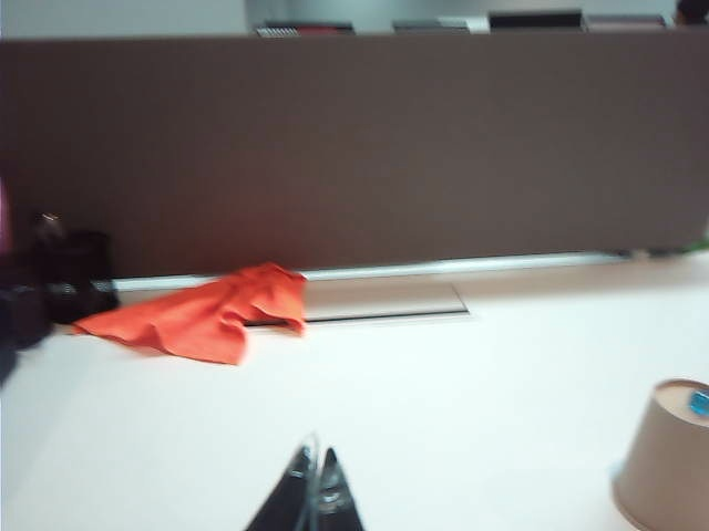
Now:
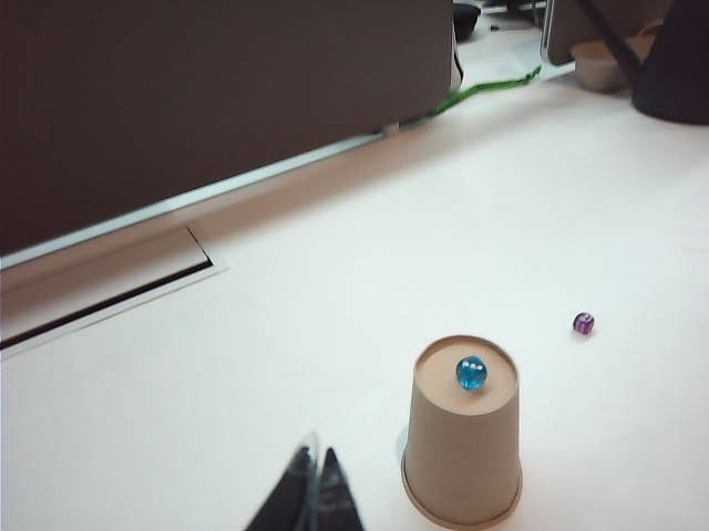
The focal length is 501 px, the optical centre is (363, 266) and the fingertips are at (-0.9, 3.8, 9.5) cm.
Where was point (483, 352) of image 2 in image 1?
out of view
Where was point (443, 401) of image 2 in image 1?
[680, 414]
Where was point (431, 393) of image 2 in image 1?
[670, 408]
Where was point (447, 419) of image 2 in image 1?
[681, 428]
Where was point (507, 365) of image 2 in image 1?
out of view
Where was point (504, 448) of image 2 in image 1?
out of view
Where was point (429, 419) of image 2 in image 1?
[662, 428]
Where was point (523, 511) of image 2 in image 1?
out of view
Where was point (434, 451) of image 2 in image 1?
[658, 461]
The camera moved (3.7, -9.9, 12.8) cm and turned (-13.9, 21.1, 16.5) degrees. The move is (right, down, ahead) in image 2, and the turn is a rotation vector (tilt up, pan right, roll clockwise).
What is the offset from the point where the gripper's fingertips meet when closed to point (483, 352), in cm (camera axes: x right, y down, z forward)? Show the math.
Match in image 1: out of view, so can't triangulate
Depth by eye ≈ 26.7 cm
Right of the camera = (x - centre x) × depth / focal length = (483 - 363) × 26.7 / 501 = 6.4 cm
Down from the camera = (y - centre y) × depth / focal length = (352 - 266) × 26.7 / 501 = 4.6 cm
From the fingertips = (right, down, depth) - fingertips = (6.4, 4.6, 26.7) - (-0.9, 3.8, 9.5) = (7.3, 0.8, 17.2) cm
Between the fingers? no
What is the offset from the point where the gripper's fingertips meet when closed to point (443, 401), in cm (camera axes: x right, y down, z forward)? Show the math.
Match in image 1: (680, 414)
Lens distortion: small
With the camera's turn undone = (680, 414) rotated by (13.9, -21.1, -16.5) degrees = (467, 221)
Parallax in y = 221 - 401 = -180 px
Pixels from centre = 221 - 266 = -45 px
Depth = (focal length × move down - pixels from centre × move ahead) / parallax = (501 × (-9.9) - (-45) × 12.8) / (-180) = (-4959.9 - (-576)) / (-180) = -4383.9 / (-180) = 24.4 cm
Right of the camera = (x - centre x) × depth / focal length = (443 - 363) × 24.4 / 501 = 3.9 cm
Down from the camera = (y - centre y) × depth / focal length = (401 - 266) × 24.4 / 501 = 6.6 cm
From the fingertips = (right, down, depth) - fingertips = (3.9, 6.6, 24.4) - (-0.9, 3.8, 9.5) = (4.8, 2.8, 14.9) cm
Between the fingers? no
